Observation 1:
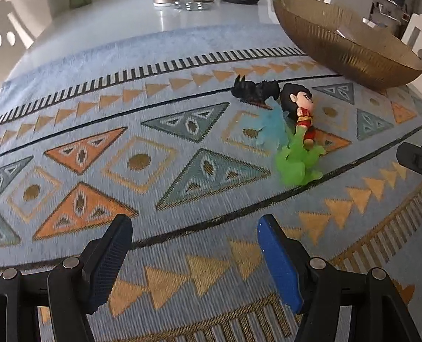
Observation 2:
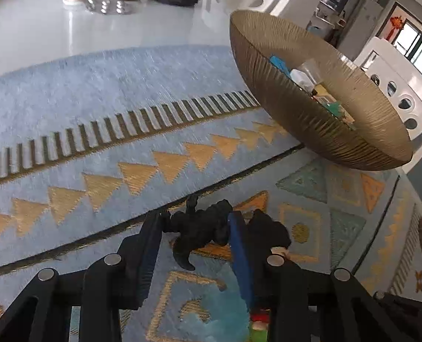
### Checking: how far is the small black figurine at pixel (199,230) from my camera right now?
12.1 cm.

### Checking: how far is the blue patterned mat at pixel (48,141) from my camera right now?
13.2 cm.

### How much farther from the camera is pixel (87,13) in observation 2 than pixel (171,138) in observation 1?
8.0 cm.

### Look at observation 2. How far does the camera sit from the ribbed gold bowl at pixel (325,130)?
14.8 cm.

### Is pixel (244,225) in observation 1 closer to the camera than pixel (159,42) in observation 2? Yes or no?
Yes.

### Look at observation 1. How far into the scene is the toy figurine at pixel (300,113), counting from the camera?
17.6 cm.

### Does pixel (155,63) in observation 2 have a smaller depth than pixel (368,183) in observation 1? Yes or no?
No.

